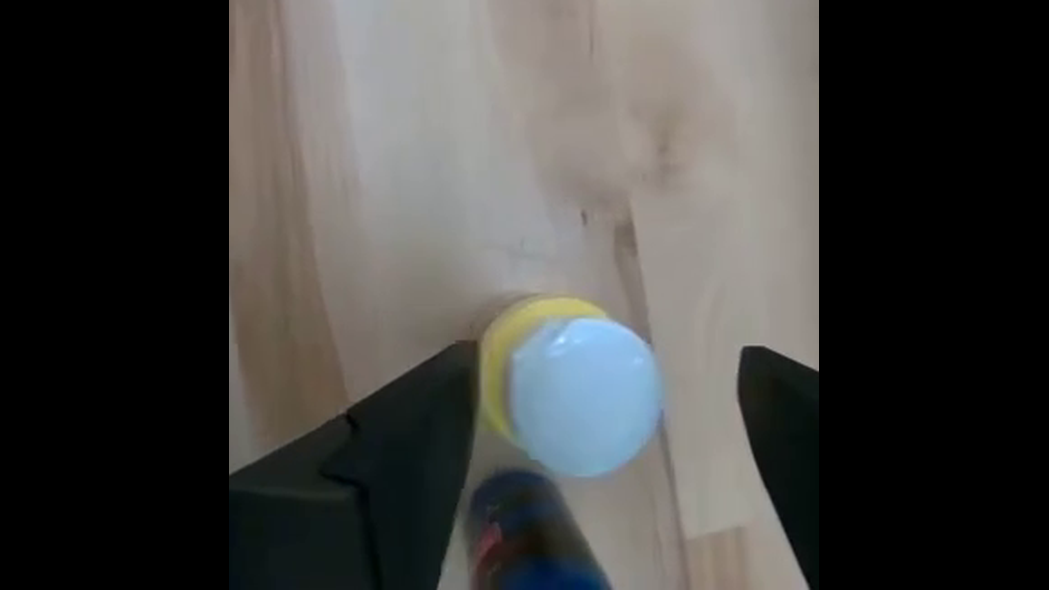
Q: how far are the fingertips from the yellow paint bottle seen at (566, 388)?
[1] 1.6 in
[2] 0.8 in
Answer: 2
